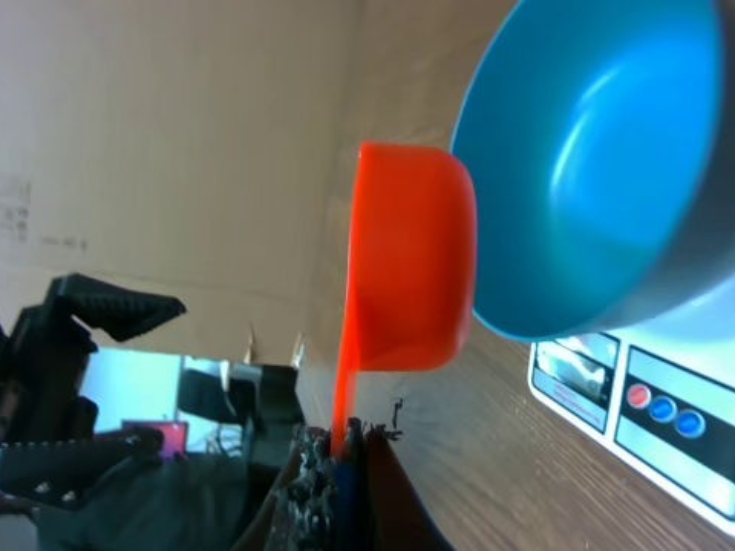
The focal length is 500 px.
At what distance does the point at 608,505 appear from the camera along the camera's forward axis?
0.286 metres

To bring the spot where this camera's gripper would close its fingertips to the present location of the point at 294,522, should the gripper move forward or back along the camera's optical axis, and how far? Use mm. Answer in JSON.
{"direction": "back", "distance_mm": 35}

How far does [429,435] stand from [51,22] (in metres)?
0.834

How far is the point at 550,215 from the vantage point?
0.296 m

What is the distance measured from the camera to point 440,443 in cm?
47.0

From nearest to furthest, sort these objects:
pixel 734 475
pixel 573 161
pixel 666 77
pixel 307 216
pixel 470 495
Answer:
pixel 734 475 → pixel 666 77 → pixel 573 161 → pixel 470 495 → pixel 307 216

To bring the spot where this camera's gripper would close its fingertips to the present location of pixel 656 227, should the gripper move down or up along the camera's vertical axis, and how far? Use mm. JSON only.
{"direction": "up", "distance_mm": 57}

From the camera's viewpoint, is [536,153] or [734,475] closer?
[734,475]

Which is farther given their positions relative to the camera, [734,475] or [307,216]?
[307,216]

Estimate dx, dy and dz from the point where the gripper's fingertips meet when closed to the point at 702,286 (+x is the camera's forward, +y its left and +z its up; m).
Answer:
(0.097, -0.131, 0.030)

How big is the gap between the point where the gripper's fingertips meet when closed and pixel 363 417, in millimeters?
588

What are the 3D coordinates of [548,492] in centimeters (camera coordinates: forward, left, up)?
(33.1, -12.0, -14.4)

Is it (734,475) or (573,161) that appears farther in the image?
(573,161)

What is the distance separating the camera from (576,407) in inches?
11.70

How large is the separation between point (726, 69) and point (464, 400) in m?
0.341

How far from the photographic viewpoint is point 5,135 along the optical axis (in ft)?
2.581

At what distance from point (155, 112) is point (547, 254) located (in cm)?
78.3

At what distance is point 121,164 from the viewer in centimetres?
85.7

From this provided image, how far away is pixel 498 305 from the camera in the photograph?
256 millimetres

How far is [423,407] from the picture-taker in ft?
1.668

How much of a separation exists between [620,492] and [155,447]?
0.264 metres

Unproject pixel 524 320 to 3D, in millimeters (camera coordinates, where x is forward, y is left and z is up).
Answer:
(241, -75, -22)

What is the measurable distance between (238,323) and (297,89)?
0.480 meters

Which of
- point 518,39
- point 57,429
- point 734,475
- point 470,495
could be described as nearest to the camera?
point 734,475

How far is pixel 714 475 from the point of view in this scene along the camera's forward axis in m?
0.217

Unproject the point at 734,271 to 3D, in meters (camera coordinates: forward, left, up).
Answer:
(0.195, -0.143, 0.001)

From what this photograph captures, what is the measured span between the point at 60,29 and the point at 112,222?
31.7cm
